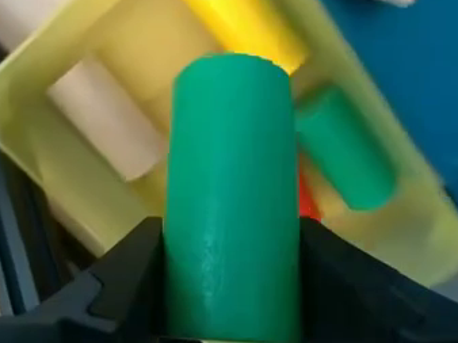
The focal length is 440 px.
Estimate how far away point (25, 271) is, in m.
0.153
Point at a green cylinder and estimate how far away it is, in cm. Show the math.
Location: (231, 224)
Edge pixels: (229, 54), (233, 339)
Apparent size = √((233 - 229)² + (339 - 54)²) = 285 px
True size ≈ 5.9 cm
Depth = focal length · true size / apparent size = 440 · 5.9 / 285 = 9.1 cm
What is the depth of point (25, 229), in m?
0.161
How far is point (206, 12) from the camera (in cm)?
18.8
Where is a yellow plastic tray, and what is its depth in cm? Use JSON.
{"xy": [125, 22], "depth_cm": 21.6}
